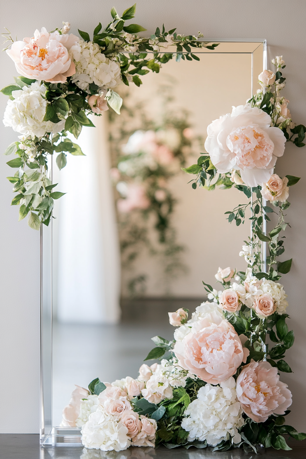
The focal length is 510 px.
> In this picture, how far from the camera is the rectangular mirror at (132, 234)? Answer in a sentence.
The rectangular mirror at (132, 234) sits 0.931 meters from the camera.
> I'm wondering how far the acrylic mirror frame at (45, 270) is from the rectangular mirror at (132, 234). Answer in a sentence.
The distance separating the rectangular mirror at (132, 234) and the acrylic mirror frame at (45, 270) is roughly 0.170 meters.
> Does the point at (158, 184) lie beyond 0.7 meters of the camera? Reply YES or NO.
YES.
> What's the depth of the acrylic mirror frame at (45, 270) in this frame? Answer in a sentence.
The acrylic mirror frame at (45, 270) has a depth from the camera of 0.923 meters.
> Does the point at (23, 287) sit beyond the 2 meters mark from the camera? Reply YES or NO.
NO.
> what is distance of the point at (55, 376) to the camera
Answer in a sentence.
The distance from the camera to the point at (55, 376) is 0.924 meters.
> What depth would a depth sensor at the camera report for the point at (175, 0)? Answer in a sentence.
Relative to the camera, the point at (175, 0) sits at a depth of 0.923 meters.
